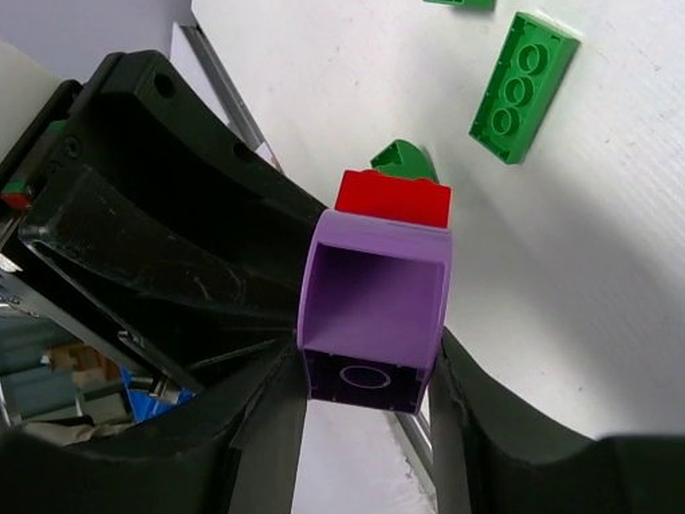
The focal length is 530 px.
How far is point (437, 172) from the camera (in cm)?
32.4
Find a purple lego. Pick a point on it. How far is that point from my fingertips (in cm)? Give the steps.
Where the fingertips would meet: at (370, 336), depth ≈ 14.9 cm
Purple lego: at (376, 277), depth ≈ 12.2 cm
Forward = object depth - fingertip depth = 12.2 - 14.9 = -2.7 cm
Right of the fingertips ≈ 0.2 cm
Down from the fingertips ≈ -1.7 cm
Straight-line distance = sqrt(forward^2 + right^2 + down^2) = sqrt((-2.7)^2 + 0.2^2 + (-1.7)^2) = 3.2 cm
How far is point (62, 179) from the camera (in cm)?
13.1
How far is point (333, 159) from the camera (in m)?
0.417
